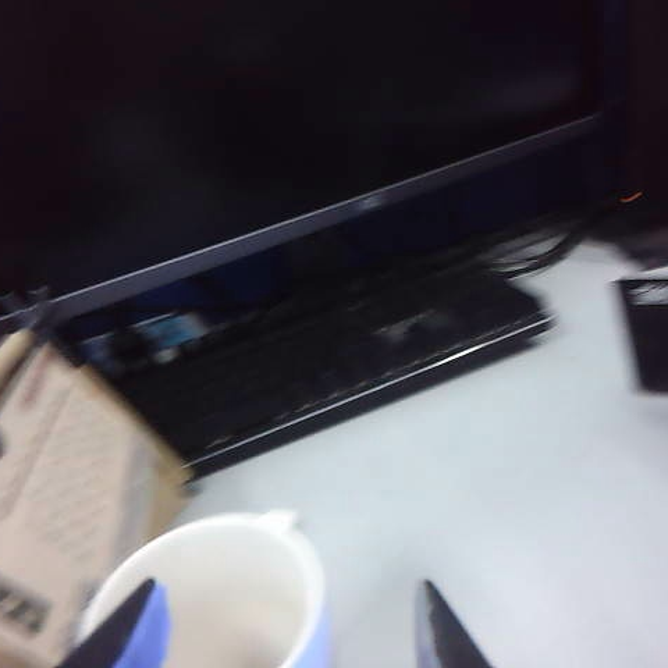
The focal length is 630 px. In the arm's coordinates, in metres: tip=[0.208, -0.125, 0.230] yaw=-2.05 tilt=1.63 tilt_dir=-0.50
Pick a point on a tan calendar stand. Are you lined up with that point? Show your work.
Tan calendar stand: pixel (29, 514)
Spot straight below the gripper: below the picture
Error right in the picture ~ -0.168 m
Error up in the picture ~ 0.169 m
Picture right, in the arm's axes = (cos(yaw), sin(yaw)) = (cos(-2.05), sin(-2.05)) = (-0.461, -0.887)
Picture up, in the arm's axes = (-sin(yaw), cos(yaw)) = (0.887, -0.461)
Move = error right * picture right + error up * picture up = -0.168 * (-0.461, -0.887) + 0.169 * (0.887, -0.461) = (0.227, 0.071) m
New position = tip + move = (0.208, -0.125) + (0.227, 0.071) = (0.435, -0.054) m
Length of the move = sqrt(0.227**2 + 0.071**2) = 0.238 m
Lined up (within 0.02 m)? 0.238 >= 0.02, so no
